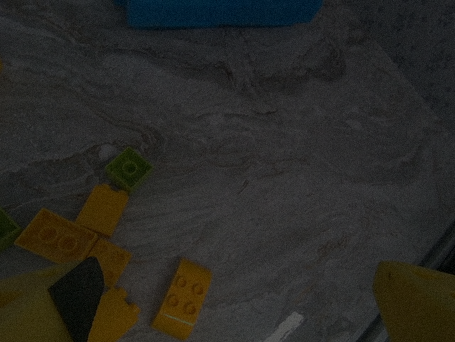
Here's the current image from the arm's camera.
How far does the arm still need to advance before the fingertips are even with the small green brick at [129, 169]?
Roughly 17.3 cm ahead of the tips.

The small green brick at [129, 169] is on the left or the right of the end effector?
My answer: left.

